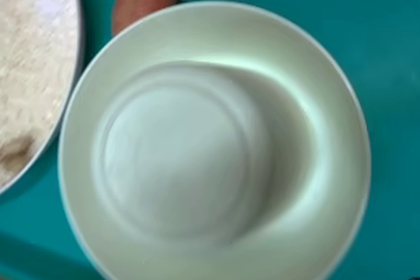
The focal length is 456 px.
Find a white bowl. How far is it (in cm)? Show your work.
Location: (329, 223)
Edges: (57, 164), (370, 164)
Size in pixels = 370 - 57 = 313 px
Actual size ≈ 11.6 cm
Distance = focal length · actual size / size in pixels = 456 · 11.6 / 313 = 16.9 cm
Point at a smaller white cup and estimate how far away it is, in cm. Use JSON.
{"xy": [181, 150], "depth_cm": 12.9}
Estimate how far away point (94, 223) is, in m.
0.181
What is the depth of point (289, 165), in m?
0.149
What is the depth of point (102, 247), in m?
0.180
